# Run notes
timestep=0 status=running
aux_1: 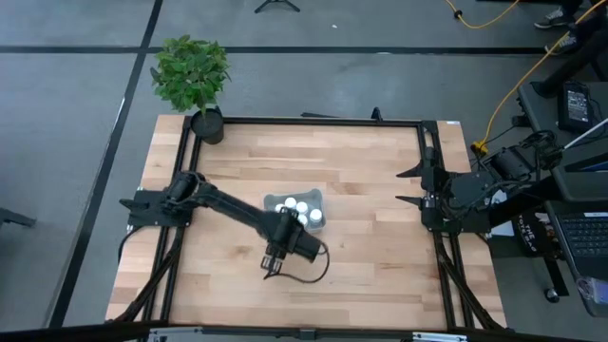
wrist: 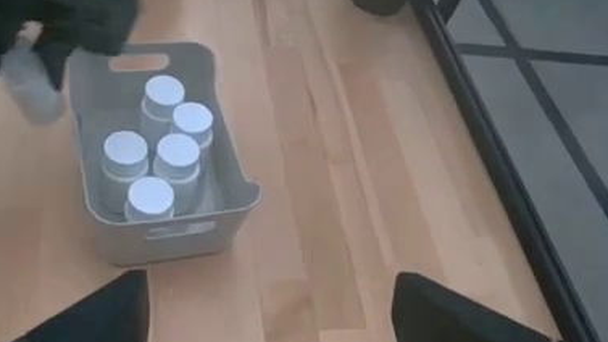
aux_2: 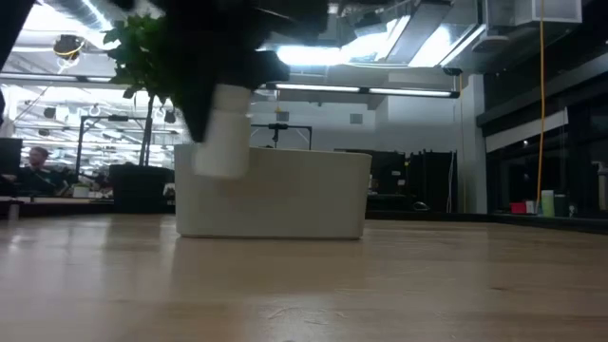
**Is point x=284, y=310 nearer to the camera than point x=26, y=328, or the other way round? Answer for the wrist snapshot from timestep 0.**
point x=26, y=328

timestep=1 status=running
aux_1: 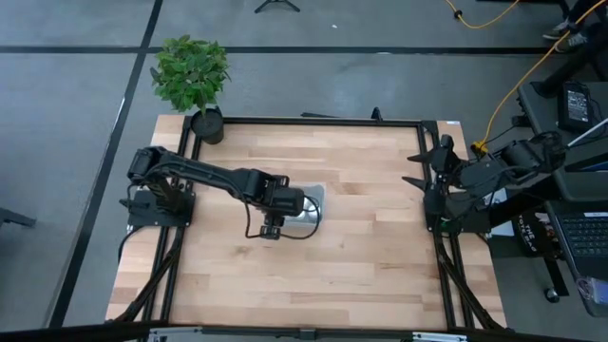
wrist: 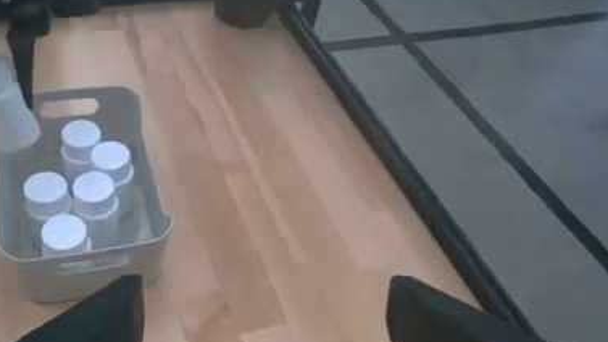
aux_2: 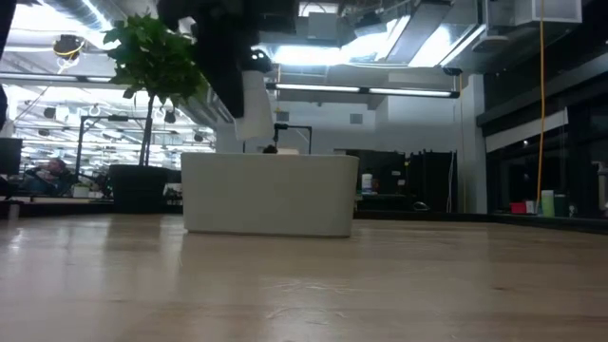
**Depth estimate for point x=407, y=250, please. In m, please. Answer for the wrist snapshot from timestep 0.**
0.532

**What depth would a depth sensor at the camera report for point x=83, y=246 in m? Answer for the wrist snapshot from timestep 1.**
0.394

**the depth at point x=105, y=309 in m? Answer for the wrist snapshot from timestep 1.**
0.080

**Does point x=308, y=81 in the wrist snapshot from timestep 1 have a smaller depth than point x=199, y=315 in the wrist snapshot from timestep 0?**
No.

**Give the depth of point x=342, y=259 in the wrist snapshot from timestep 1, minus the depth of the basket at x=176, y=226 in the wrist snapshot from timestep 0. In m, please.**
0.141

